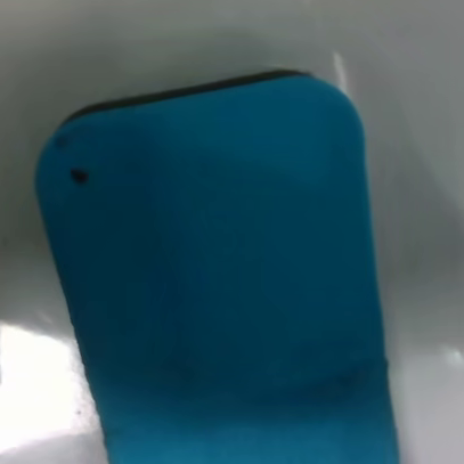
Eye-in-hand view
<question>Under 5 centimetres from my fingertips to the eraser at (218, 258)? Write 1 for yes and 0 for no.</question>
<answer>1</answer>
